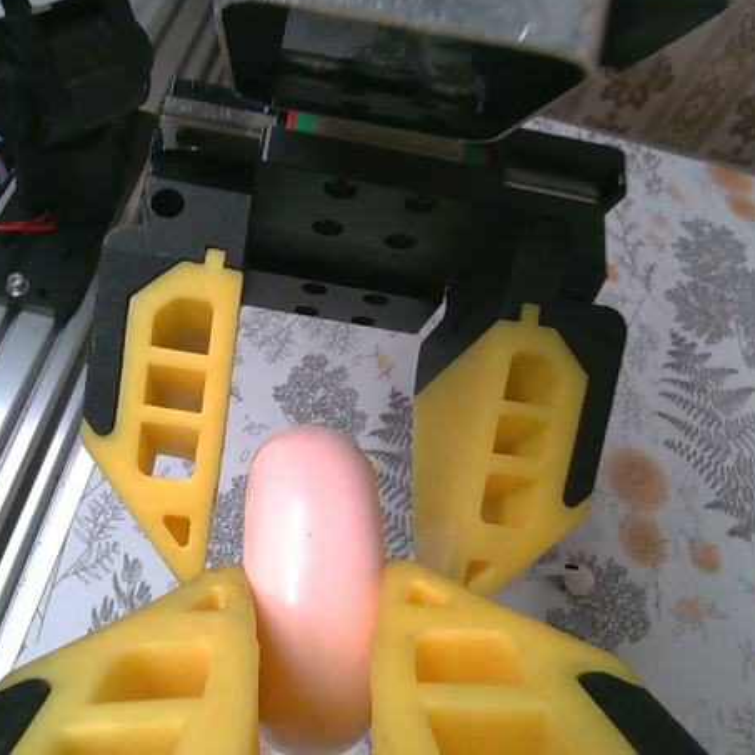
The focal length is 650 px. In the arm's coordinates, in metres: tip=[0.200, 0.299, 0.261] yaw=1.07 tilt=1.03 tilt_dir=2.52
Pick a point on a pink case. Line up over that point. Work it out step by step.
Pink case: at (307, 514)
Spot straight below the gripper: (311, 602)
Error right in the image ≈ -0.003 m
Error up in the image ≈ 0.008 m
Image right, in the arm's axes = (cos(yaw), sin(yaw)) = (cos(1.07), sin(1.07)) = (0.480, 0.877)
Image up, in the arm's axes = (-sin(yaw), cos(yaw)) = (-0.877, 0.480)
Move = error right × image right + error up × image up = -0.003 × (0.480, 0.877) + 0.008 × (-0.877, 0.480) = (-0.008, 0.001) m
Goal = tip + move = (0.200, 0.299) + (-0.008, 0.001) = (0.192, 0.300) m
Distance to move = √((-0.008)² + 0.001²) = 0.008 m
Lined up already (within 0.02 m)? 0.008 < 0.02, so yes
